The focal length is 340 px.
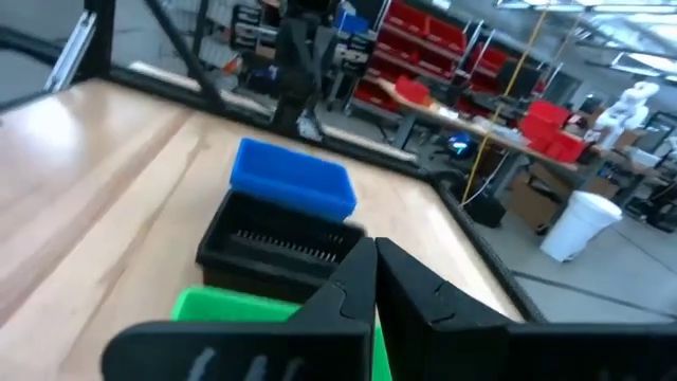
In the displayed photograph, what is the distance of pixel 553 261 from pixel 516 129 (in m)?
1.067

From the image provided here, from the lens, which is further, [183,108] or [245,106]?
[245,106]

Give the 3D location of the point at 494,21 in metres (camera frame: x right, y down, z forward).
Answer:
(1.898, -2.034, 4.049)

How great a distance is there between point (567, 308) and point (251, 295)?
244.5 centimetres

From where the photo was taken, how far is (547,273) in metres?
2.409

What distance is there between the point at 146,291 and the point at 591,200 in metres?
2.967

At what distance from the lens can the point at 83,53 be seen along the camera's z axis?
1.834 feet

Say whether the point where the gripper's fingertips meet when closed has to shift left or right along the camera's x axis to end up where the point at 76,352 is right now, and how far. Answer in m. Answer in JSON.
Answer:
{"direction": "left", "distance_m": 0.182}

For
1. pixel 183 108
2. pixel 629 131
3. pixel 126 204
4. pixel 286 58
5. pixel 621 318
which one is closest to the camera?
pixel 126 204

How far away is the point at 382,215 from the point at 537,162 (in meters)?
3.125

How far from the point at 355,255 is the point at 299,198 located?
0.304 metres

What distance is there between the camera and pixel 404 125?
2788 millimetres

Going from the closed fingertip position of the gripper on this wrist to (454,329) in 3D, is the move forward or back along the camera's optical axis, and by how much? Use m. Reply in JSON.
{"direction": "back", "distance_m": 0.058}

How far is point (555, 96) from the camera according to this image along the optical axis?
14.585 ft

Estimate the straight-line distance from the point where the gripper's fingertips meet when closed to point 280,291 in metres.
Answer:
0.183

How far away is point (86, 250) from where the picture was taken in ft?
0.973

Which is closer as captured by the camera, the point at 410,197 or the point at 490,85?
the point at 410,197

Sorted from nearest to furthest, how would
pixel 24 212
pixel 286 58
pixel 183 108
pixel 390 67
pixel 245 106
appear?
pixel 24 212 < pixel 286 58 < pixel 183 108 < pixel 245 106 < pixel 390 67

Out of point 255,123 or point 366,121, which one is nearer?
point 255,123

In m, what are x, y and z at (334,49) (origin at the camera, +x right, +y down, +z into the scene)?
(-0.001, -0.175, 0.417)

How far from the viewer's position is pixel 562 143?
246.9 centimetres

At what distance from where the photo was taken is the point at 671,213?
4.050 m

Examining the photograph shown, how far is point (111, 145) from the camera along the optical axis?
448 mm

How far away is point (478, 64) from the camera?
3892 mm

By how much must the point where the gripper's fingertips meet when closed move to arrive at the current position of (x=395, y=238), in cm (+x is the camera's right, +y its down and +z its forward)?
(7.9, 5.1, 40.4)

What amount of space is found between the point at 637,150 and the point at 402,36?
7.769ft

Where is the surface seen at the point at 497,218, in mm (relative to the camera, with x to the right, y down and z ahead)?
(1321, 214, 2776)
